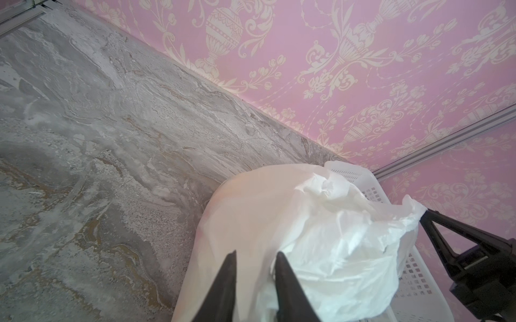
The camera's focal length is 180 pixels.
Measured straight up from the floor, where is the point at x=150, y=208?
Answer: ~0.000 m
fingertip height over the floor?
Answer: ~0.192 m
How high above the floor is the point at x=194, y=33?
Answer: ~0.068 m
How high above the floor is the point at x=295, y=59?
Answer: ~0.159 m
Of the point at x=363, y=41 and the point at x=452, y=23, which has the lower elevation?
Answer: the point at x=363, y=41
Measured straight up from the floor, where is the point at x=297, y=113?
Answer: ~0.041 m
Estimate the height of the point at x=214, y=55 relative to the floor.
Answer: ~0.051 m
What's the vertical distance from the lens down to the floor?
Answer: ~0.279 m
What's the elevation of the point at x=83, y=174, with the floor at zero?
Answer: ~0.000 m
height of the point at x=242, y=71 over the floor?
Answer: ~0.057 m
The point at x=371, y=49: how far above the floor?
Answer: ~0.285 m
